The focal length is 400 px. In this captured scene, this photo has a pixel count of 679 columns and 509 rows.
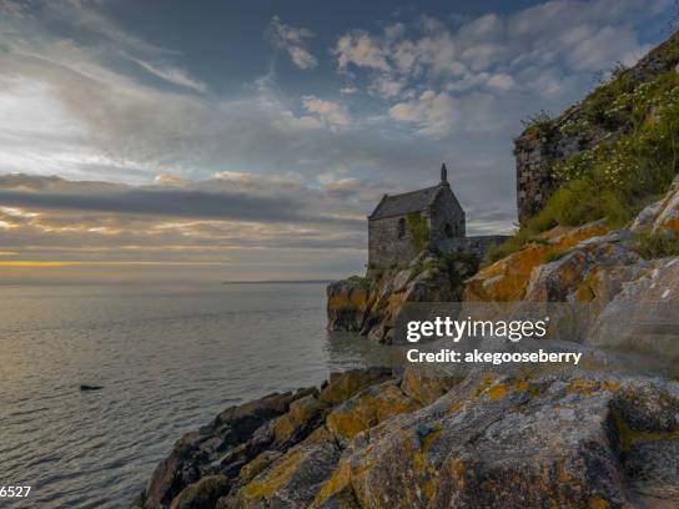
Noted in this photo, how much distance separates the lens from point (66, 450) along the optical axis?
1328 centimetres

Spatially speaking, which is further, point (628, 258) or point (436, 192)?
point (436, 192)

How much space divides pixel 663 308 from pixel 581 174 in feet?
30.7

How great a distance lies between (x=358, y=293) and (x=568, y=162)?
96.6ft

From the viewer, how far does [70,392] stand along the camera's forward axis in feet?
65.1

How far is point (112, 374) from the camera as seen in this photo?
23.4 meters

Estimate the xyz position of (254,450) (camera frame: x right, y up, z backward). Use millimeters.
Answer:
(-2428, -5558, -11110)

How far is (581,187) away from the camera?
10.9 m

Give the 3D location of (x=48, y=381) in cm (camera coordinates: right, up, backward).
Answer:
(-1691, -735, -2229)

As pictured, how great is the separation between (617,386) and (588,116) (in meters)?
12.7

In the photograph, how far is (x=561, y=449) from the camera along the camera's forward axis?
2.76m

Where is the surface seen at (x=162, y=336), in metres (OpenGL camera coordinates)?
(-17.65, -8.16, -38.82)

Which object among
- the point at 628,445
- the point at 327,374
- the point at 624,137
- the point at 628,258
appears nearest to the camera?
the point at 628,445

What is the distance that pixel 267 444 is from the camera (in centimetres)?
1127

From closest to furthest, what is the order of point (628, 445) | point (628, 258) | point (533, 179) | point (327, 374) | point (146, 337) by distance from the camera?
1. point (628, 445)
2. point (628, 258)
3. point (533, 179)
4. point (327, 374)
5. point (146, 337)

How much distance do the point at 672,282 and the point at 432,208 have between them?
35649 mm

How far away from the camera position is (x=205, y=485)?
8.66 metres

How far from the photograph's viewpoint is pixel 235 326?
4670cm

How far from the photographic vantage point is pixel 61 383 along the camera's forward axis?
70.9 feet

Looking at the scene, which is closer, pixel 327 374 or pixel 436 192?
pixel 327 374

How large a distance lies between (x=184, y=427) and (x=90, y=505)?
491 cm

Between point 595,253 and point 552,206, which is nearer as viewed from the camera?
point 595,253

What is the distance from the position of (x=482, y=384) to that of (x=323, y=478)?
2.84m
